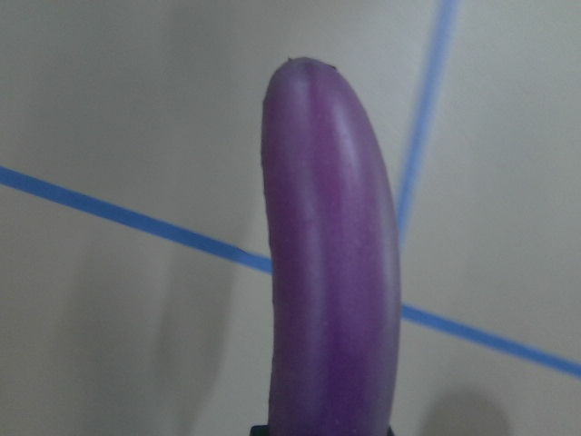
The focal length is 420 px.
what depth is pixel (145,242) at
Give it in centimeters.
approximately 25.5 cm
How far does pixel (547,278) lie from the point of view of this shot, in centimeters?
approximately 31.0 cm
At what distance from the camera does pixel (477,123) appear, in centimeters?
approximately 30.2 cm
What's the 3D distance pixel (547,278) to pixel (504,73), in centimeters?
approximately 15.4 cm
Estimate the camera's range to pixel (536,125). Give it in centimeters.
approximately 31.2 cm
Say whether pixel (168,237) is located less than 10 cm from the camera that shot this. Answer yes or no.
no
